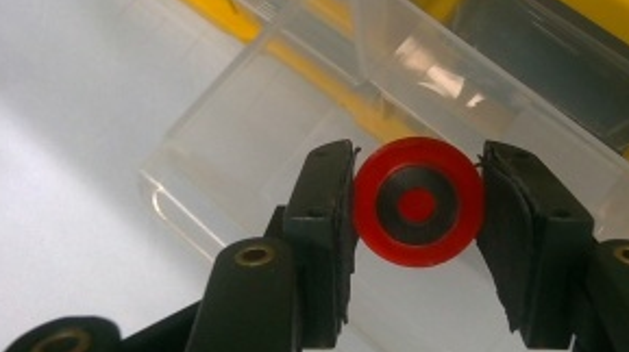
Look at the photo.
How wide does the little red disc at pixel (x=416, y=179) measure? No need to be exact. Don't use digits. Answer: one inch
How far away does the little red disc at pixel (x=416, y=179) sit from the point where this was shot? No need to be exact. Don't use digits. Answer: three inches
